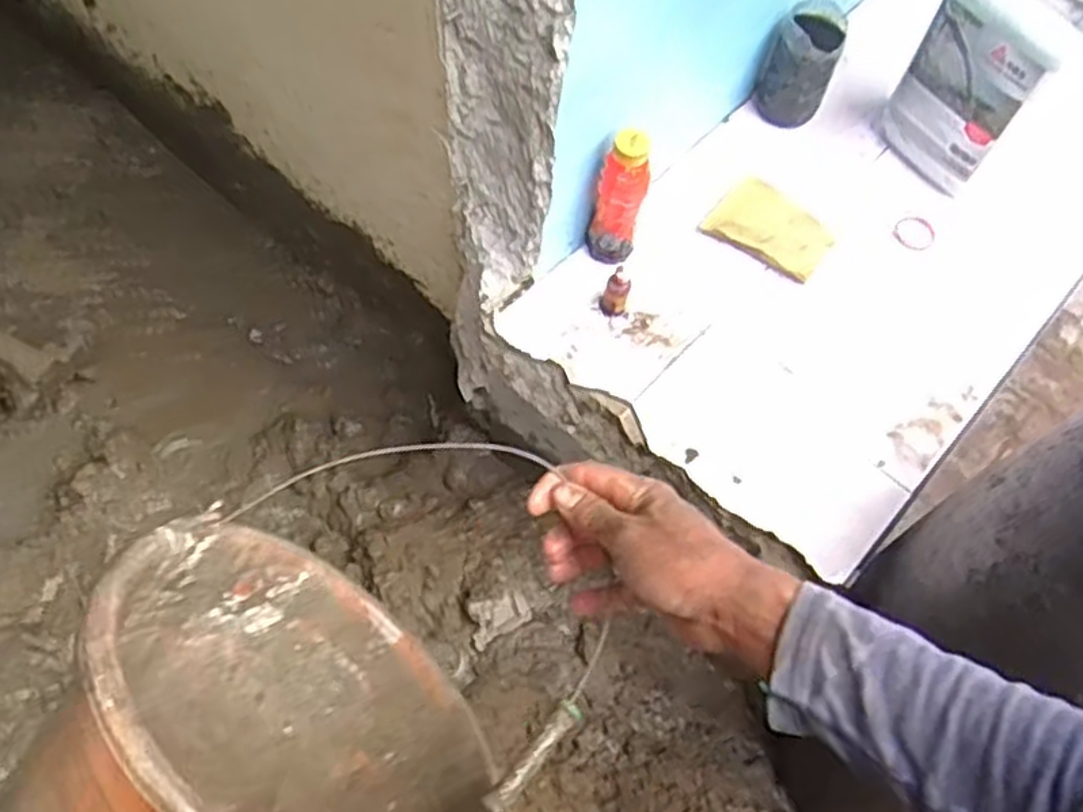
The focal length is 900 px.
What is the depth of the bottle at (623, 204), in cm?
104.0
